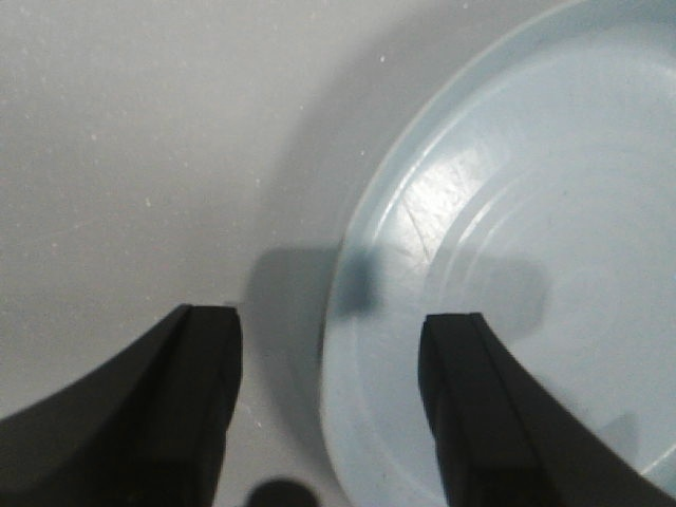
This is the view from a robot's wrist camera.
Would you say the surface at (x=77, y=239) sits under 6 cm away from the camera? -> no
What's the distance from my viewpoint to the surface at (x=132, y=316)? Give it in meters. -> 0.138 m
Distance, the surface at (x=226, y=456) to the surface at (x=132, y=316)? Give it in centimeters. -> 5.2 cm
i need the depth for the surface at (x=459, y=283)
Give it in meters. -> 0.161 m
